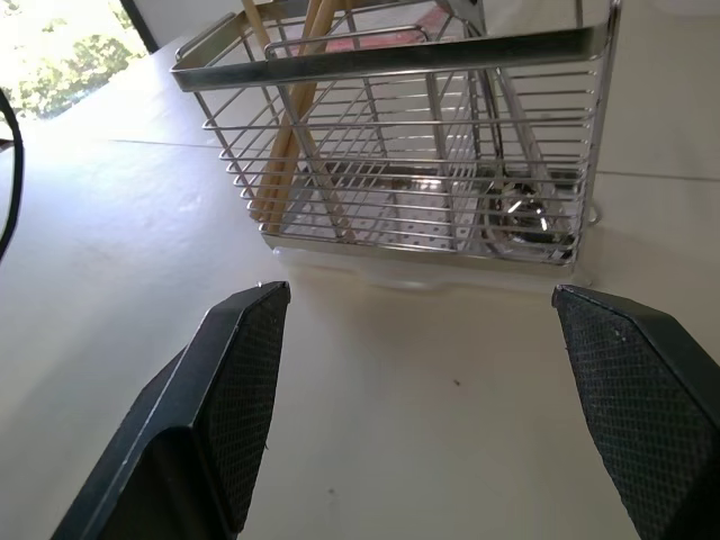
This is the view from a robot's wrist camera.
Question: Tell me the distance from the viewpoint to point x=186, y=269. Measure in centimetres. Just the number.
Answer: 34.7

Question: Tell me the distance from the viewpoint to point x=338, y=221. Measure in centimetres. Just the number.
Answer: 28.7

Question: Tell me the distance from the viewpoint to point x=60, y=221. Measure in centimetres. Just the number.
Answer: 46.0

Question: Tell me the distance from the viewpoint to point x=228, y=357. Measure in centimetres. Just the number.
Answer: 6.6

Question: Tell me the distance from the viewpoint to point x=119, y=123. Measure in centimetres. Just the number.
Answer: 62.6

Question: Tell me the distance from the viewpoint to point x=682, y=441. Measure in centimetres. Just the number.
Answer: 6.0

Question: What's the distance from my viewpoint to point x=581, y=44 (centimetres)? Just the number.
Answer: 14.4

Question: Next, the distance between point x=186, y=269 and point x=119, y=123. Measure in centimetres. Just the number.
Answer: 40.4

